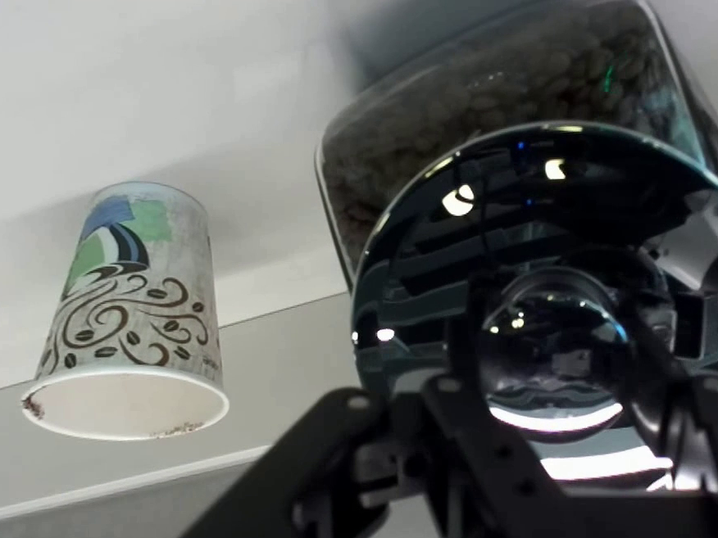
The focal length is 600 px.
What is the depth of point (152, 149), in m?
0.293
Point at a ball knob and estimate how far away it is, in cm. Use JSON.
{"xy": [556, 368], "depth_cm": 16.7}
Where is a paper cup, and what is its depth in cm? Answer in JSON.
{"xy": [138, 295], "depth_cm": 27.4}
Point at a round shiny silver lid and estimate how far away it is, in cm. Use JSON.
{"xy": [429, 245], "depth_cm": 17.7}
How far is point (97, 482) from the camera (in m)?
0.432
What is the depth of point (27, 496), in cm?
44.4
